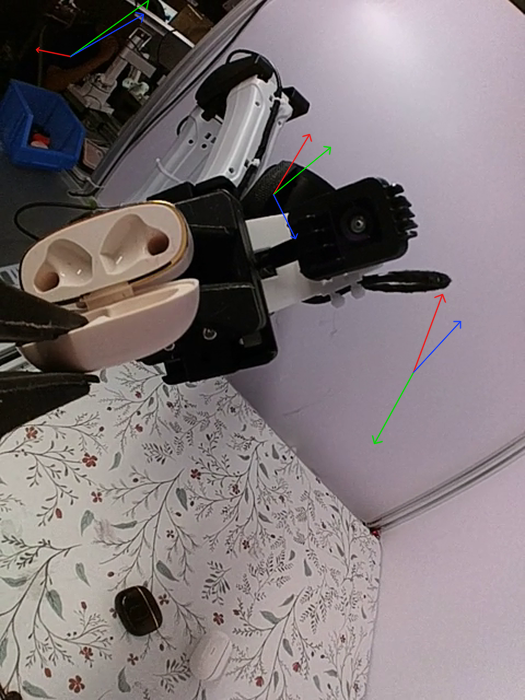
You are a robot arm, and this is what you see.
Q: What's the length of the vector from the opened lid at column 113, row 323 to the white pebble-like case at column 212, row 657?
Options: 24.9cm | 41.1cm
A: 41.1cm
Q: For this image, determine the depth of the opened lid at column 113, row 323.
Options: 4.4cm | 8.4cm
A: 8.4cm
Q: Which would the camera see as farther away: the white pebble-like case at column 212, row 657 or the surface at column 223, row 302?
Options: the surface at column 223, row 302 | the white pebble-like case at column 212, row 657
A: the white pebble-like case at column 212, row 657
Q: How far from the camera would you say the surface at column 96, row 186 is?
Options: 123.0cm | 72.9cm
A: 72.9cm
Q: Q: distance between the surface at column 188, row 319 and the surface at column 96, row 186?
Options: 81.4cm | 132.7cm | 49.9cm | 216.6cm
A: 81.4cm
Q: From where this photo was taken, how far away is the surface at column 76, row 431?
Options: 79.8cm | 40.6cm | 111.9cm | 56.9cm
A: 40.6cm
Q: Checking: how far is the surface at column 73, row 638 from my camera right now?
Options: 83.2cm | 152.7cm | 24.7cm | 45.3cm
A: 24.7cm
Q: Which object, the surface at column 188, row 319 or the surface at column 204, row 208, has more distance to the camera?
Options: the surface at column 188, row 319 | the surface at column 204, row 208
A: the surface at column 204, row 208
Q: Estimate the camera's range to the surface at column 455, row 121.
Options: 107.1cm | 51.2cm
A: 51.2cm
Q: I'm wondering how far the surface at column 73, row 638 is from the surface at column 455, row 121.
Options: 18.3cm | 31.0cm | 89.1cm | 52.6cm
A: 89.1cm
